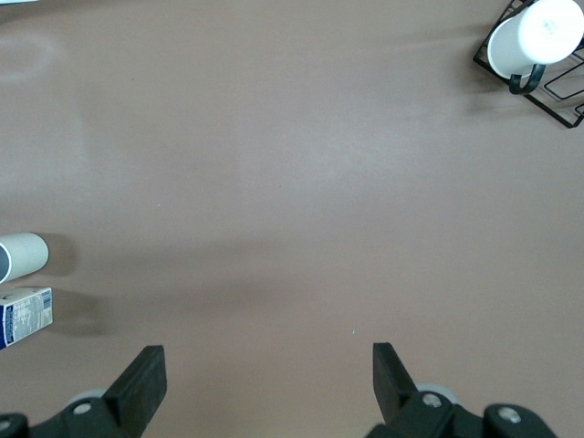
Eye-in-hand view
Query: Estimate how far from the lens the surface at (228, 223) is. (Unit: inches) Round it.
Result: 26
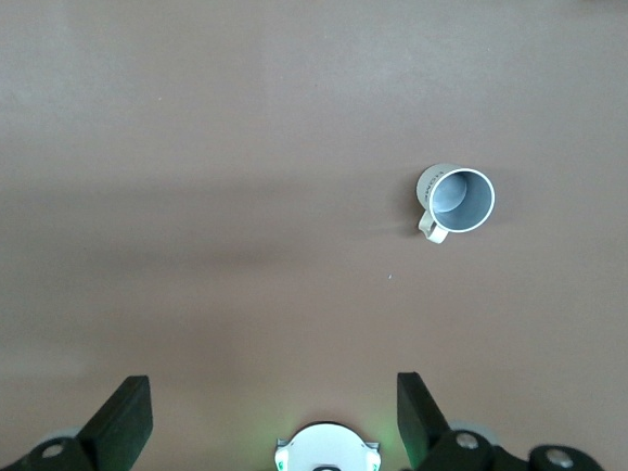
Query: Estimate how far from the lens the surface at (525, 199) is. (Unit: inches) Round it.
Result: 25
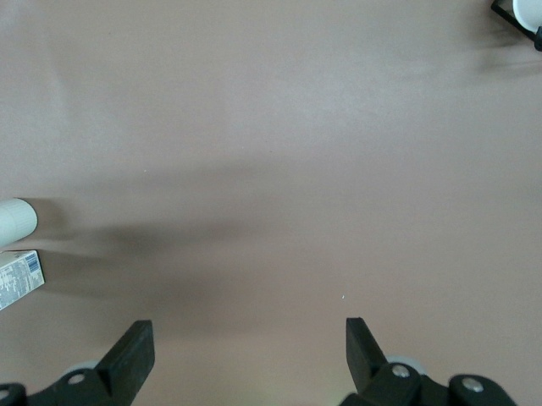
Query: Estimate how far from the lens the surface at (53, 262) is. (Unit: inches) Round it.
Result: 25
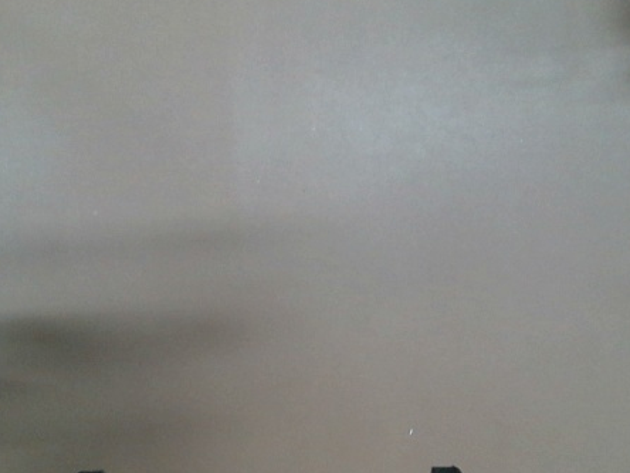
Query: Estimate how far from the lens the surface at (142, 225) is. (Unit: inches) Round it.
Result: 24
